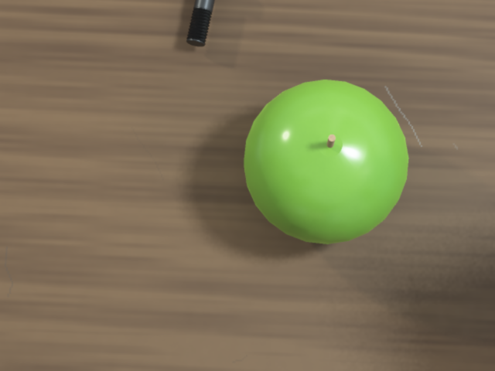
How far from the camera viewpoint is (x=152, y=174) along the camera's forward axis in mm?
555

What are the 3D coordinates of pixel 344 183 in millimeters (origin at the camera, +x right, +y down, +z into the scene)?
(34, -1, 499)

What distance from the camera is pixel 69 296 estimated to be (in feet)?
1.788

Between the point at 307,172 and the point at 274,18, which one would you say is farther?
the point at 274,18

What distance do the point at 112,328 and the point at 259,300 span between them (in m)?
0.058

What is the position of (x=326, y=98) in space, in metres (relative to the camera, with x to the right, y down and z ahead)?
(0.028, -0.031, 0.507)

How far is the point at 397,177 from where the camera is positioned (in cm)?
51.1

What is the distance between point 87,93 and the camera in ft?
1.842

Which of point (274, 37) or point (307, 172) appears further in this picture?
point (274, 37)

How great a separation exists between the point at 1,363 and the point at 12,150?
0.084m

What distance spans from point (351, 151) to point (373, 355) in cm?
8.9

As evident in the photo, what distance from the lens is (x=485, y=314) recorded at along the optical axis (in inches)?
21.42

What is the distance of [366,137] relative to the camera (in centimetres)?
50.2

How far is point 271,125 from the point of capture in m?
0.509

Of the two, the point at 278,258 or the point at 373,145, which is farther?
the point at 278,258

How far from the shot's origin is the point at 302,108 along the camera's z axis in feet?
1.660

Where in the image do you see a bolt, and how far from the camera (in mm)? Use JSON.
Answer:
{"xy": [199, 22], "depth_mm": 556}

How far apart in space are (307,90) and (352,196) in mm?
44
